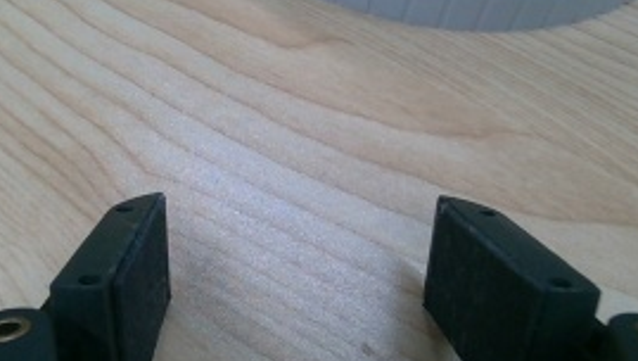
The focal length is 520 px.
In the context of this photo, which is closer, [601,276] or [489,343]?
[489,343]

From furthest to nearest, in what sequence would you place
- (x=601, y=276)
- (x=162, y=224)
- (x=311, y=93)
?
(x=311, y=93) > (x=601, y=276) > (x=162, y=224)

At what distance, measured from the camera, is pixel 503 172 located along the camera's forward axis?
0.130m

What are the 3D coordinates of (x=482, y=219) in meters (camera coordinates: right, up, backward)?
(0.026, -0.007, -0.088)

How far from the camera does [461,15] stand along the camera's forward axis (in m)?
0.152

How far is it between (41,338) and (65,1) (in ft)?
0.411

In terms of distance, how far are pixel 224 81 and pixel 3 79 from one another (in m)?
0.059

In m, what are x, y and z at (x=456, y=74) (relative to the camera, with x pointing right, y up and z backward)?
(0.036, 0.028, -0.146)

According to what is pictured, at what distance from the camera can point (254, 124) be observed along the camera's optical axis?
13.0cm

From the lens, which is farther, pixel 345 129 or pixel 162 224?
pixel 345 129

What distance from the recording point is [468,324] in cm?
8.4

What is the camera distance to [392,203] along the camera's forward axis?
12.2cm

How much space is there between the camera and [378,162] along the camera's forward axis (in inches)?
5.01

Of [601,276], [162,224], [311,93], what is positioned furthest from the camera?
[311,93]

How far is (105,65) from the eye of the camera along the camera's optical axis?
0.136 metres

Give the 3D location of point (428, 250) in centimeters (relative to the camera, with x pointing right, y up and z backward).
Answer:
(2.4, -1.6, -11.6)

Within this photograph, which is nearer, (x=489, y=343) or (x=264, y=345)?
(x=489, y=343)

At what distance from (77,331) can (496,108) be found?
0.382 ft

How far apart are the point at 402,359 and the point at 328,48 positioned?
0.086 m

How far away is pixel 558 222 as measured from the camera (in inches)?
4.86

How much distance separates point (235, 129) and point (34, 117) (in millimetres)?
52

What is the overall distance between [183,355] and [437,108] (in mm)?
88

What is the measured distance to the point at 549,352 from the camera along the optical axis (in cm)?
7.1
